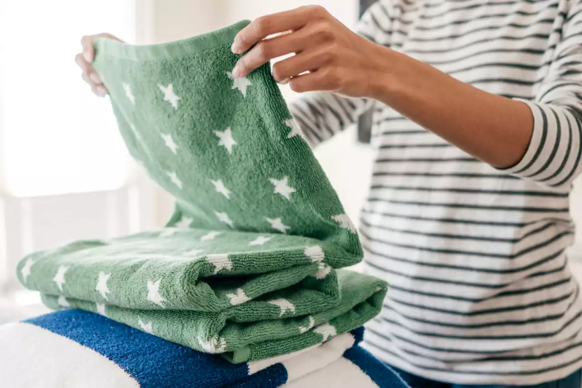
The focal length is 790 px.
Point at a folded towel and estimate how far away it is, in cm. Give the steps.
Location: (253, 332)
Opposite edges: (50, 307), (378, 311)
Apparent span = sqrt((378 - 50)^2 + (311 - 307)^2) = 328 px
Actual span ≈ 37.8 cm
Depth = focal length * actual span / apparent span = 790 * 37.8 / 328 = 91.0 cm
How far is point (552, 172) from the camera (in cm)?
107.5
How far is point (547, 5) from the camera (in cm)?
128.8
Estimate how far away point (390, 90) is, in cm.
96.0
